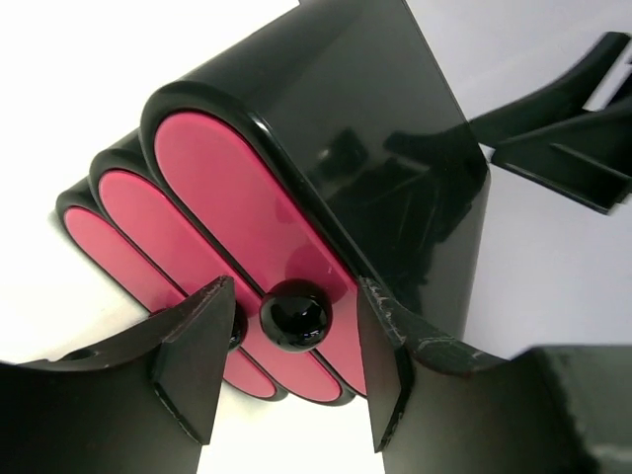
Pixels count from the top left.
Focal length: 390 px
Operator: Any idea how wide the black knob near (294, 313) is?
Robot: 29 mm
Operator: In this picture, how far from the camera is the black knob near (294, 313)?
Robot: 155 mm
